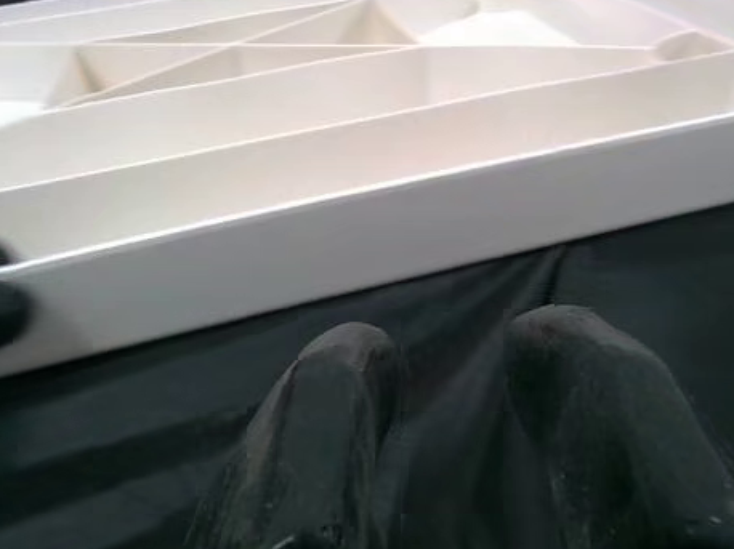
Under 0.4 metres from the camera, the surface at (665,106)?
Answer: yep
Give me the range from the camera to the surface at (181,295). (in m) Just the number.
Answer: 0.166
Can you tell how far the surface at (20,298) is from the camera, in m? Just the number.
Answer: 0.151
For the surface at (180,343) and the surface at (528,370), whose distance to the camera is larger?
Answer: surface at (180,343)
How far do you reckon the surface at (528,370) is from the surface at (181,295), in m? Just the number.
Answer: 0.103
Can you tell how far the surface at (273,319) is from the camera, in m? Just the number.
Answer: 0.178
